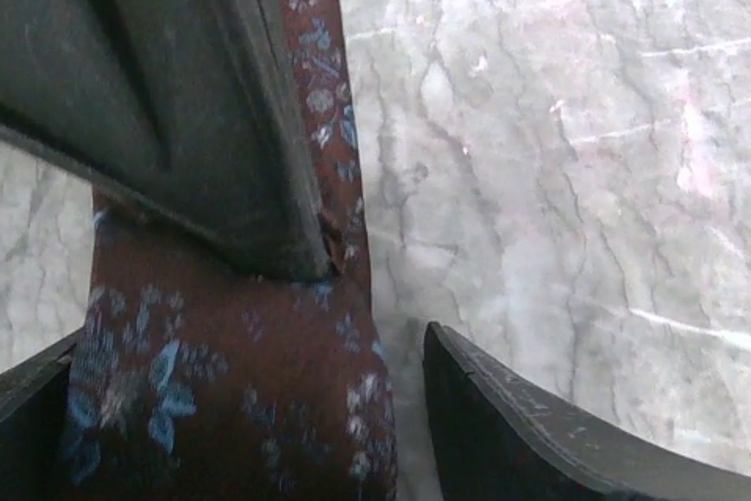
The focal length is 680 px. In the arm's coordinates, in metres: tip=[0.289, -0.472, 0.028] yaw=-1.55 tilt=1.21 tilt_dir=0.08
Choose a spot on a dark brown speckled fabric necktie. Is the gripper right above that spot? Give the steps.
Dark brown speckled fabric necktie: at (231, 435)
Where the gripper would land: (273, 338)
Gap right in the picture: about 0.002 m
Gap up in the picture: about -0.023 m
Picture right, in the arm's axes = (cos(yaw), sin(yaw)) = (cos(-1.55), sin(-1.55)) = (0.021, -1.000)
Picture up, in the arm's axes = (-sin(yaw), cos(yaw)) = (1.000, 0.021)
Move = gap right * picture right + gap up * picture up = 0.002 * (0.021, -1.000) + (-0.023) * (1.000, 0.021) = (-0.023, -0.002) m
Goal = tip + move = (0.289, -0.472) + (-0.023, -0.002) = (0.266, -0.474) m
Length of the move = sqrt((-0.023)^2 + (-0.002)^2) = 0.023 m
Lined up (within 0.02 m)? 0.023 >= 0.02, so no
